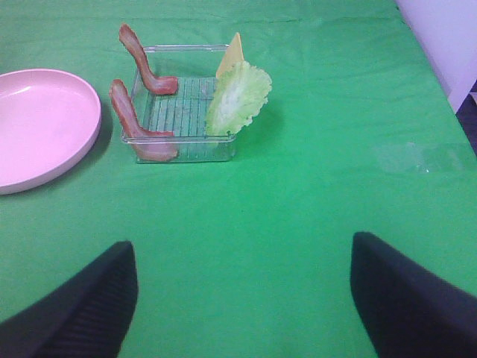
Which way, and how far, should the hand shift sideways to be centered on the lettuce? right 1.2 cm
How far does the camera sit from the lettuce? roughly 44.9 cm
